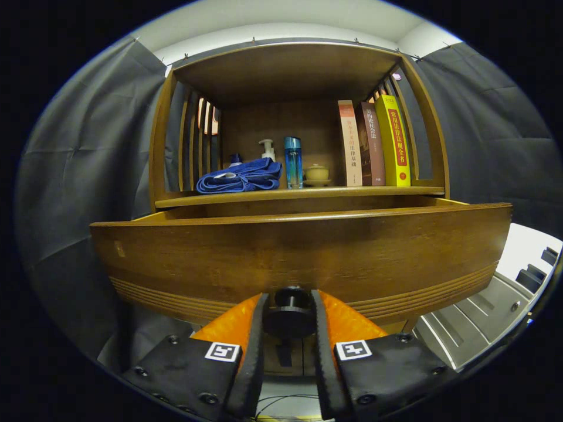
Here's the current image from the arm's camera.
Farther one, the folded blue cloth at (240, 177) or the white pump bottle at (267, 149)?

the white pump bottle

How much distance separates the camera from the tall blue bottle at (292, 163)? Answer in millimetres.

581mm

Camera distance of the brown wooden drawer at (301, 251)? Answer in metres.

0.148m

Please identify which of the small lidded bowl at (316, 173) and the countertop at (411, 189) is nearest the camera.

the countertop

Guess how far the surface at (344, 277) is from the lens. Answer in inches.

5.9in

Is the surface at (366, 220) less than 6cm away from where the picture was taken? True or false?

false

